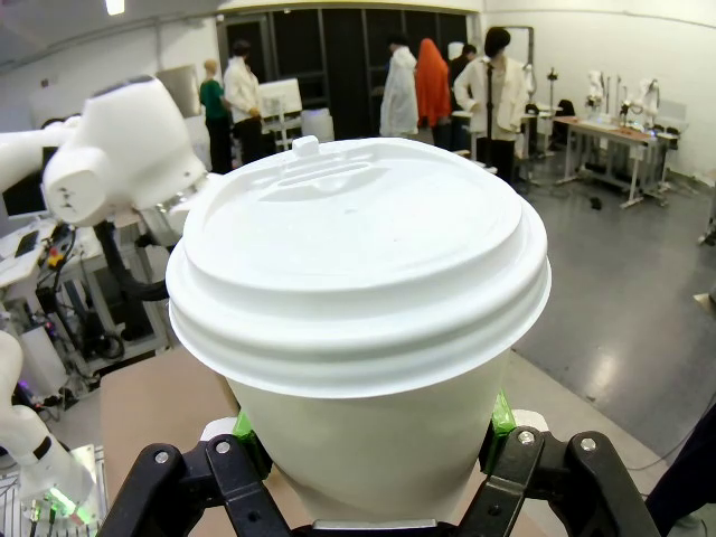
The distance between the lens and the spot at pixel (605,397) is 169.8 centimetres.
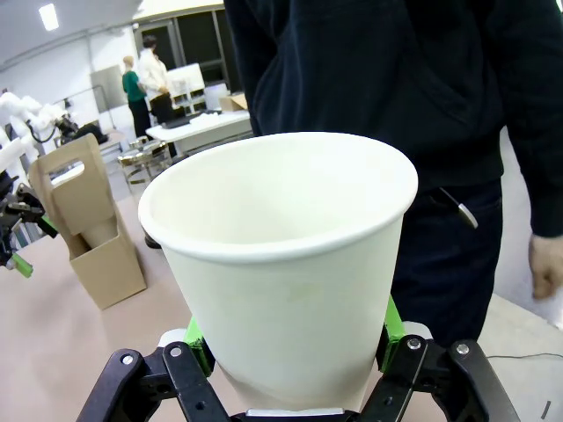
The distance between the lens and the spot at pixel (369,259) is 6.8 centimetres.
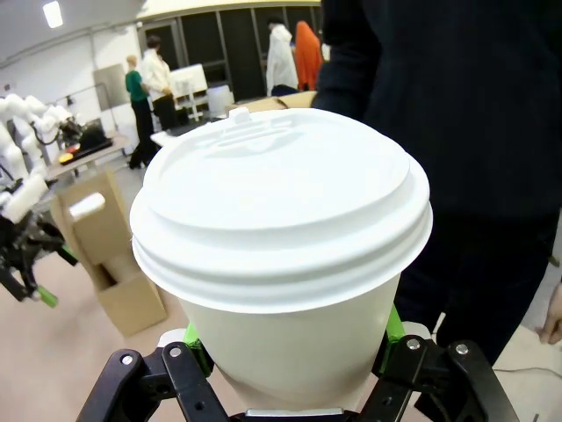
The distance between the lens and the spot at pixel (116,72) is 506.3 centimetres.
